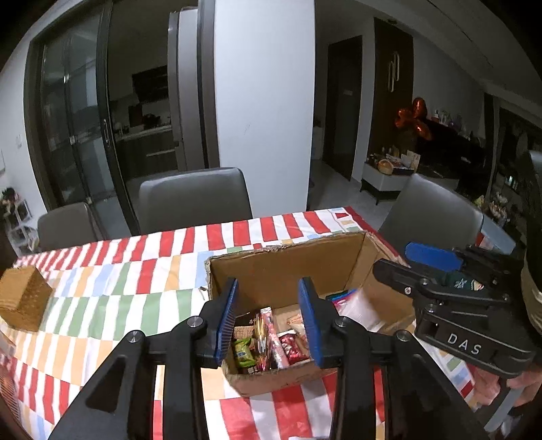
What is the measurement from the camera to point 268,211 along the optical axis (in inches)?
58.64

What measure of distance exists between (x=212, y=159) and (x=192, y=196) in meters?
0.647

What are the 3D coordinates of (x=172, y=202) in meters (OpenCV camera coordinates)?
(-0.309, -0.090, 0.618)

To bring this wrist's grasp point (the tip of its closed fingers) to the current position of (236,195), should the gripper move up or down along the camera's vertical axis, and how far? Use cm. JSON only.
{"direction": "up", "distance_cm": 14.7}

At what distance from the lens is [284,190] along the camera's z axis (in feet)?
4.663

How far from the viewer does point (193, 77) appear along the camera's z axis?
953 mm

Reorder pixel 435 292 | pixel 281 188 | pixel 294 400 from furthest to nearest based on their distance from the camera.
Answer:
pixel 281 188 → pixel 294 400 → pixel 435 292

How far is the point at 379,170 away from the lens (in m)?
1.989

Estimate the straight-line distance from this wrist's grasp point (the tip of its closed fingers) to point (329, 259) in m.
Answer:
0.189

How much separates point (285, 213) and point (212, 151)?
2.264 ft

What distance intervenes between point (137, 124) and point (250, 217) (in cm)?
329.2

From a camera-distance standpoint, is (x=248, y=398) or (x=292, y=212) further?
(x=292, y=212)

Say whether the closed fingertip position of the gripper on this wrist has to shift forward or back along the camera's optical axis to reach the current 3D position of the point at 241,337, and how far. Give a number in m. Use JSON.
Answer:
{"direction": "forward", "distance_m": 0.147}

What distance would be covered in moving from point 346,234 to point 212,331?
0.244 metres

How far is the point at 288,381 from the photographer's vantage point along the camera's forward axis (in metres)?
0.181

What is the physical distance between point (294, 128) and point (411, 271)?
1256 mm

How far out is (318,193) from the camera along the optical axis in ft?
7.762

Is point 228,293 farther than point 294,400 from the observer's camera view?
No

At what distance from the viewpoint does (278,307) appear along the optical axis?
338 mm

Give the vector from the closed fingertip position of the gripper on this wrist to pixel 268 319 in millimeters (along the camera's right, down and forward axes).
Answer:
(-1, 103, 172)

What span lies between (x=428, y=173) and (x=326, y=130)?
5.809 ft

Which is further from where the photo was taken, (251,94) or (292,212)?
(292,212)

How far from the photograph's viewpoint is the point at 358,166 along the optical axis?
2424mm

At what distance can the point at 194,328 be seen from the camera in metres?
0.073

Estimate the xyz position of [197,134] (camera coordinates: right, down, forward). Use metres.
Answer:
(-0.453, -0.617, 1.182)

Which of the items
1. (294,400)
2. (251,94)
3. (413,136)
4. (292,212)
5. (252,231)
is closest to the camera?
(294,400)

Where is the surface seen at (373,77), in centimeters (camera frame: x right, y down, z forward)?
(119.0, -173.6, 165.2)
